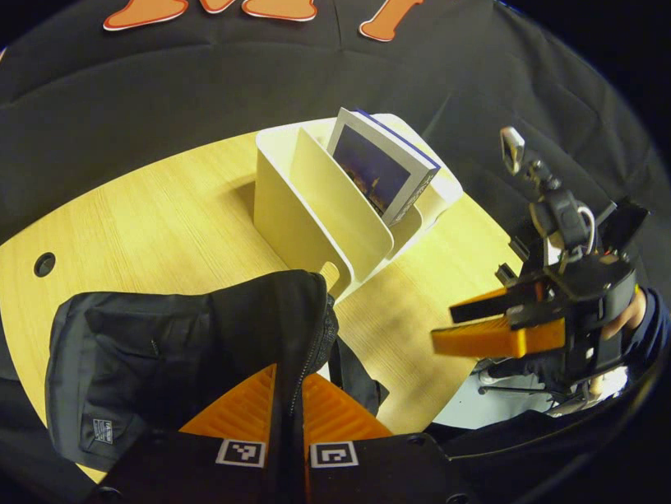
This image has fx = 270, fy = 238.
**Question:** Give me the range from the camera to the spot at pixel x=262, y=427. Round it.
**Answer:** About 7 centimetres

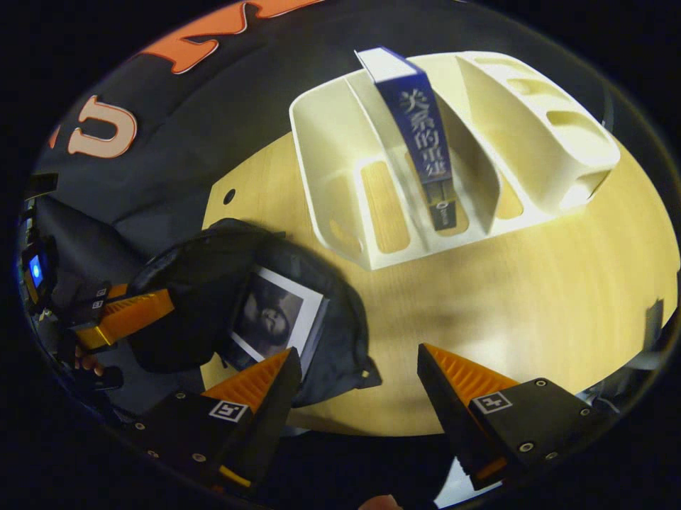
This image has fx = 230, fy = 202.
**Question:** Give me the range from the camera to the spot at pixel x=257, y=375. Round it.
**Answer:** About 10 centimetres

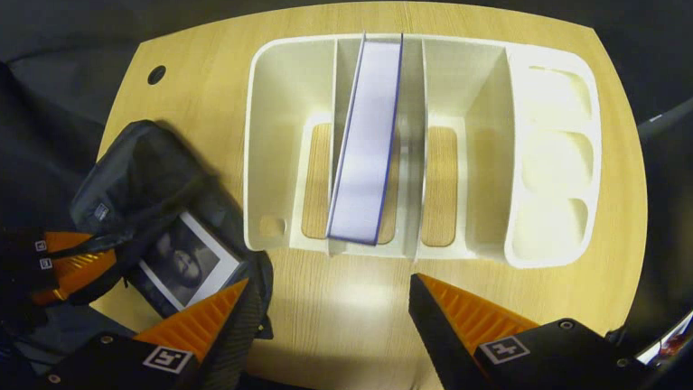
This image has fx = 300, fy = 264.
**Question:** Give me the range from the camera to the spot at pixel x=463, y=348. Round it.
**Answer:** About 8 centimetres

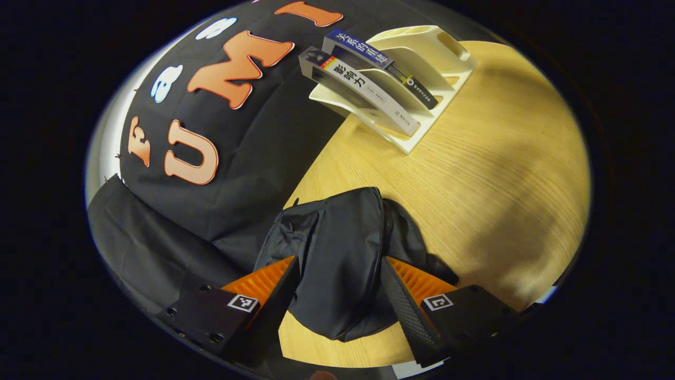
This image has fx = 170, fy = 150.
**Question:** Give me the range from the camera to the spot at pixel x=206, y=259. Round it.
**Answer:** About 67 centimetres

